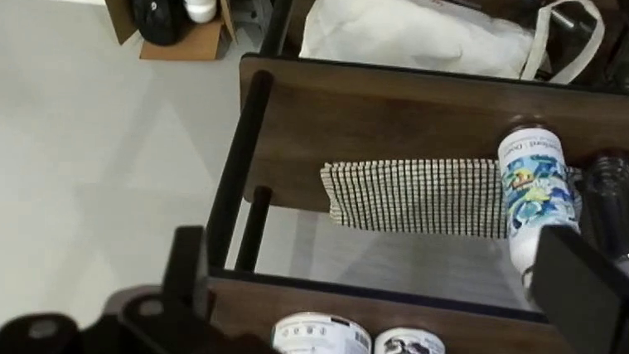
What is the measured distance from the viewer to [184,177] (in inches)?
46.42

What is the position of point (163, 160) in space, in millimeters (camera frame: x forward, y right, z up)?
(1205, -305, 33)

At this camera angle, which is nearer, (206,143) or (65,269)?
(65,269)

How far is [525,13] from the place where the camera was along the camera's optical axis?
1109 millimetres

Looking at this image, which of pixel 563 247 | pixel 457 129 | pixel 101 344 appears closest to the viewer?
pixel 101 344

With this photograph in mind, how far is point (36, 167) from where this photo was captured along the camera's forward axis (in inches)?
45.85

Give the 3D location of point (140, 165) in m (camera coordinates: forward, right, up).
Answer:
(1.193, -0.349, 0.023)

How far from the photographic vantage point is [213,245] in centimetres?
62.6

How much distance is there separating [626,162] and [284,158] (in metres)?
0.451

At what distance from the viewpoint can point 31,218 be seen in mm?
1081

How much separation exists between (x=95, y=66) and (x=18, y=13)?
1.031 ft

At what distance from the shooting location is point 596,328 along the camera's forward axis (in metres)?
0.138

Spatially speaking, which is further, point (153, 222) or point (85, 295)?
point (153, 222)

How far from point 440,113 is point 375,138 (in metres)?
0.096

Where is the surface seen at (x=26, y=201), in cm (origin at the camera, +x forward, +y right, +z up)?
(110.3, -54.4, -4.7)

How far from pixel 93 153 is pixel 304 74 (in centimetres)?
60.8

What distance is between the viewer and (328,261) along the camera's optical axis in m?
1.095

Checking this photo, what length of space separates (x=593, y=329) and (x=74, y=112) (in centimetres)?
128.7

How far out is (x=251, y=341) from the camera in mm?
98

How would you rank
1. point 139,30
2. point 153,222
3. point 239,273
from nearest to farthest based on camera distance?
1. point 239,273
2. point 153,222
3. point 139,30

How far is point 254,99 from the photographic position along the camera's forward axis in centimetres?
76.2

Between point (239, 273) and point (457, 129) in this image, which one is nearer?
point (239, 273)

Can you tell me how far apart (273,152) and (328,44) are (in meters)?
0.234
